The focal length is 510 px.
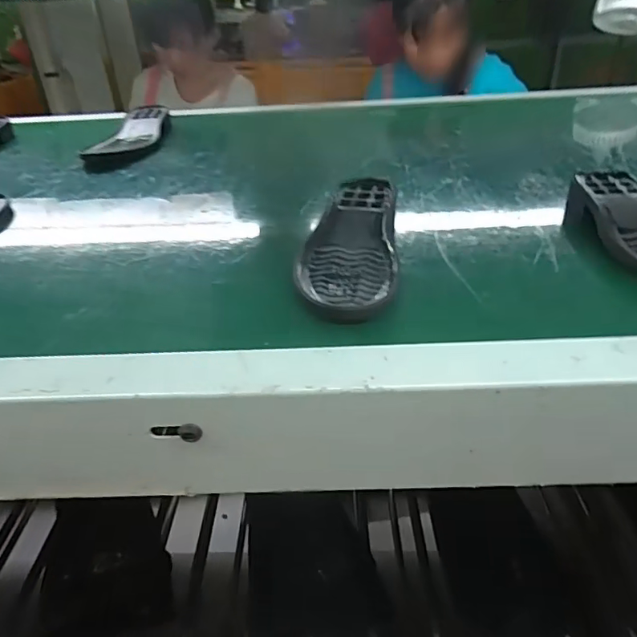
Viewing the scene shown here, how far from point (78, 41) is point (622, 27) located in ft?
5.799

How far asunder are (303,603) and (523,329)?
1.252 ft

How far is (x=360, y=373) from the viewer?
278 mm

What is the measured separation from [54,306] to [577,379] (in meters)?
0.349

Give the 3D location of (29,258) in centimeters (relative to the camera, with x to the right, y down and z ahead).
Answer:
(-25.5, -5.3, 45.1)

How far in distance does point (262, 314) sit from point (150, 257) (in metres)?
0.140

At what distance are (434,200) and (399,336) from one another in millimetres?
242

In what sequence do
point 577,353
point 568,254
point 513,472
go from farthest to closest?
1. point 568,254
2. point 513,472
3. point 577,353

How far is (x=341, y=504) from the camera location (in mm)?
571

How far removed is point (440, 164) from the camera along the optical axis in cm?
62.9

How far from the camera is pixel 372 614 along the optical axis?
52.5cm

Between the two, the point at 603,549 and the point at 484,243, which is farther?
the point at 603,549

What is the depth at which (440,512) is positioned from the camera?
1.882ft

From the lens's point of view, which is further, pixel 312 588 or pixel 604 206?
pixel 312 588

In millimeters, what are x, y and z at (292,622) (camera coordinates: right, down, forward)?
(-27, 312, 524)

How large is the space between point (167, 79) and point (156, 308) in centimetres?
141.7

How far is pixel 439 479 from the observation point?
32.4 cm

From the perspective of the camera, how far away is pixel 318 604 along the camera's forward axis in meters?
0.532

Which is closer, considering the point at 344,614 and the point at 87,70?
the point at 344,614

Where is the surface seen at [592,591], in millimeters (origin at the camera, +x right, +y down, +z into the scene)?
(285, 284, 533)

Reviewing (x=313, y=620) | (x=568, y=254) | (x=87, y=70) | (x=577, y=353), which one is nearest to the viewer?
(x=577, y=353)

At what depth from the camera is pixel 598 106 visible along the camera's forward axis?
1.234m

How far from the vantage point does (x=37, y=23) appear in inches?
73.16
